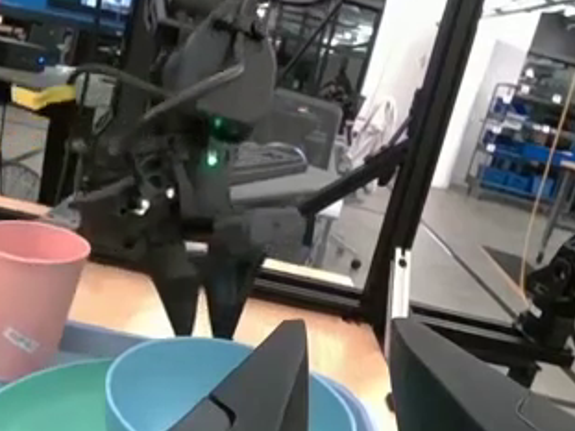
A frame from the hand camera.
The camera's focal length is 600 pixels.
Prompt: Let me know the depth of the matte pink cup. (in cm) Format: JSON
Response: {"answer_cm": 42.3}

Prompt: Taking depth into account, what's the distance between the spot at pixel (391, 37) and the spot at pixel (163, 204)? (in cm) Format: JSON
Response: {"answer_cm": 528.6}

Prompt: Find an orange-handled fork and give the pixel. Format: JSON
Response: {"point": null}

Prompt: What's the camera's distance to the spot at pixel (180, 206)? (in cm) Format: JSON
Response: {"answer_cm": 41.7}

